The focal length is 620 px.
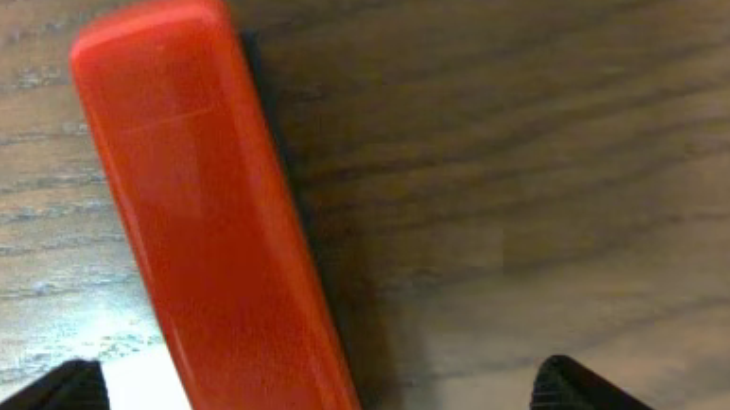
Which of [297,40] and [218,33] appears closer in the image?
[218,33]

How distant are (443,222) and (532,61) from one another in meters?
0.03

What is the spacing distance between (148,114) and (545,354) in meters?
0.09

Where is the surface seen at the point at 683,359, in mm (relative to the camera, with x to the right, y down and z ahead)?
(60, 29, 122)

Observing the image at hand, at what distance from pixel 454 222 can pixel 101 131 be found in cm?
6.5

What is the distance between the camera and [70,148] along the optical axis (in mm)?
107

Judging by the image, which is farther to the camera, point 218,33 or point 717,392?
point 717,392

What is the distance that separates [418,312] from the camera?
0.12 meters

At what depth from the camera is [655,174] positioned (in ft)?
0.38

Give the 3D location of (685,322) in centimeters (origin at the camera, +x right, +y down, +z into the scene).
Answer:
(6.0, 2.2, 12.1)

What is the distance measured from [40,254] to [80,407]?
0.04 meters

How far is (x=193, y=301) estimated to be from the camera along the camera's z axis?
0.08 m

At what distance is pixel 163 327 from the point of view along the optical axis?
0.263 ft

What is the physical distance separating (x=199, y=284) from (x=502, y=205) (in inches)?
2.34

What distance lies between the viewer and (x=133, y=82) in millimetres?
70

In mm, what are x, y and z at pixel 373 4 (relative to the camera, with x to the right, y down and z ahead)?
(1, -35, 106)

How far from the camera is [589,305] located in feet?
0.39

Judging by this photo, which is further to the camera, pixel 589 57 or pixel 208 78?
pixel 589 57

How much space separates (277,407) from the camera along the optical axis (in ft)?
0.27

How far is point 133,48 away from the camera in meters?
0.07
